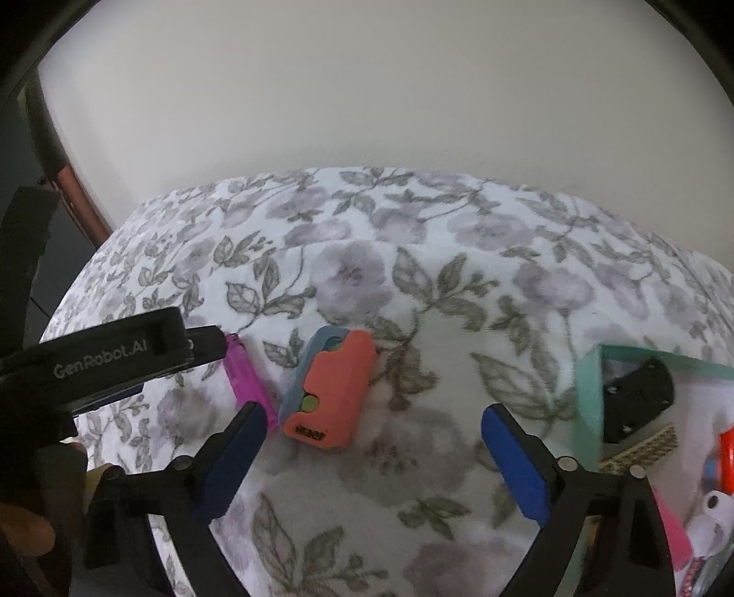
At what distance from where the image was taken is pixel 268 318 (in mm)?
200

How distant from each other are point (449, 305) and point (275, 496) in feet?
0.523

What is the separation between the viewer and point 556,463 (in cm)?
6.6

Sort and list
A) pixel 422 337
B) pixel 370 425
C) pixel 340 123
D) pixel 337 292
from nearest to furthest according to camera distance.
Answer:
pixel 370 425 → pixel 422 337 → pixel 337 292 → pixel 340 123

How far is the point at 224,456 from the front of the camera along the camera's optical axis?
74mm

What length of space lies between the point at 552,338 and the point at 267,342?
0.632ft

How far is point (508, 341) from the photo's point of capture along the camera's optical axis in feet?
0.528

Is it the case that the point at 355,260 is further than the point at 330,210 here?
No

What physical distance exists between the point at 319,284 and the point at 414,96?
244 millimetres

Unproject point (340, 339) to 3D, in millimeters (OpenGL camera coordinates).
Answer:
(-18, -9, -160)

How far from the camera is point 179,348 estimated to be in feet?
0.253

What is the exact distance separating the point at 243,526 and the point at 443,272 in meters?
0.211

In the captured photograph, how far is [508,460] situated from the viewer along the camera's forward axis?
0.086 metres

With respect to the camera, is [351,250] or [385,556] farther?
[351,250]

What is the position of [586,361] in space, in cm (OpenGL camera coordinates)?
(12.3, -2.2, -12.7)

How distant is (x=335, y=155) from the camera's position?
1.095 ft

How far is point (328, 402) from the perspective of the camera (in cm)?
13.7

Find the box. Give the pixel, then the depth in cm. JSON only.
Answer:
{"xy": [592, 391], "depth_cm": 11.1}
